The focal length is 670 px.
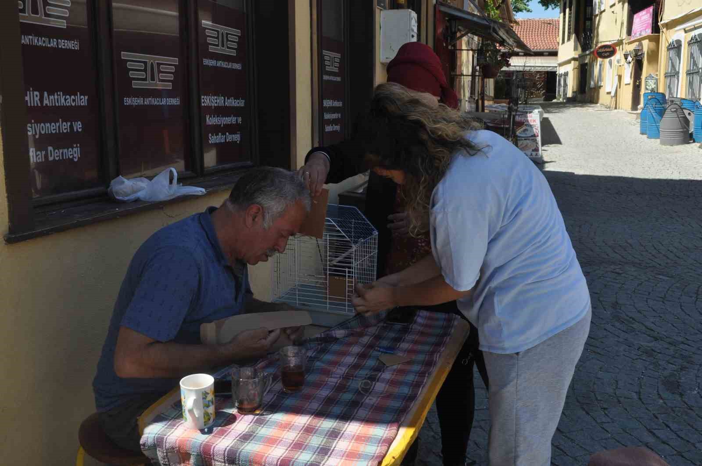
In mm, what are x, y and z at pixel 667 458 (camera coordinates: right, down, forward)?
(1547, 1103, 3279)

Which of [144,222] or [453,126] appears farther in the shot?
[144,222]

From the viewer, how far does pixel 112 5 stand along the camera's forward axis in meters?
2.99

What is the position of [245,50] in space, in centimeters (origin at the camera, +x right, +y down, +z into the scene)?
(-69, -120, 441)

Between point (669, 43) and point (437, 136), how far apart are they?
21.2 meters

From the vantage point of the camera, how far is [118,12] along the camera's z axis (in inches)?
121

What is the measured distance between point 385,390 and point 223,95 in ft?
8.73

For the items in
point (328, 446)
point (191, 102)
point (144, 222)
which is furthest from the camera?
point (191, 102)

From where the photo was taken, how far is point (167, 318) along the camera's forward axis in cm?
196

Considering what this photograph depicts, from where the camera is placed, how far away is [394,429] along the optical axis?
175 cm

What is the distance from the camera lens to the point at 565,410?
3762mm

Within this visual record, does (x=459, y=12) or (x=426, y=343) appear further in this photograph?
(x=459, y=12)

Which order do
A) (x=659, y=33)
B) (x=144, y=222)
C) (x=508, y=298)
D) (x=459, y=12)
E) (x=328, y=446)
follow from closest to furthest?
(x=328, y=446) < (x=508, y=298) < (x=144, y=222) < (x=459, y=12) < (x=659, y=33)

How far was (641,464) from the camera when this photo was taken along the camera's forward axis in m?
1.74

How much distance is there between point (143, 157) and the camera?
332 cm

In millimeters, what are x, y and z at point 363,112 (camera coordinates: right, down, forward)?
(36, -357, 1993)

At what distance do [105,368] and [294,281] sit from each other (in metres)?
1.50

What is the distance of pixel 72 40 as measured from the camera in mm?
2744

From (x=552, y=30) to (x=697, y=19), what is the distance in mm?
40137

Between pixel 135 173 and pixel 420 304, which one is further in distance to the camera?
pixel 135 173

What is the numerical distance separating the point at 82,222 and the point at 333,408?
1.27 meters

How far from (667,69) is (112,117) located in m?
21.2

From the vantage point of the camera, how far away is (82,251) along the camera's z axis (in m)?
2.58
